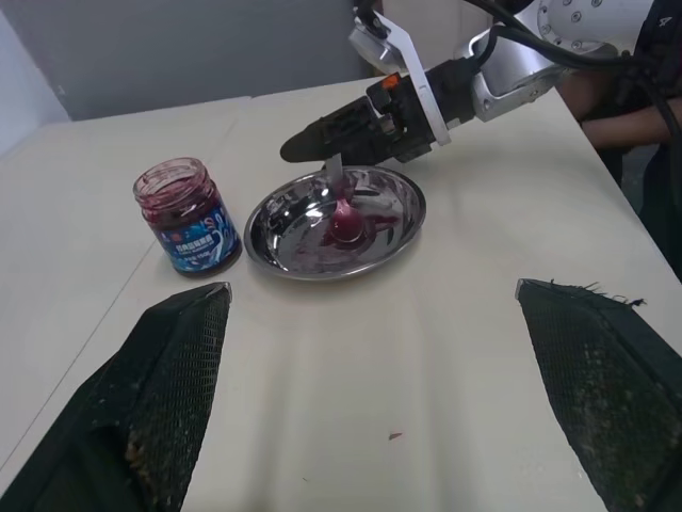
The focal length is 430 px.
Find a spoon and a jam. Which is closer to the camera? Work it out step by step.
Spoon: pixel (346, 228), depth: about 32.8 cm
Jam: pixel (178, 200), depth: about 29.3 cm
Compare the depths: 29.3 < 32.8
Answer: jam
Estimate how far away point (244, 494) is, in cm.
21.0
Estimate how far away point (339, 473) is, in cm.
20.8
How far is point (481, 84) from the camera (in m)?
0.305
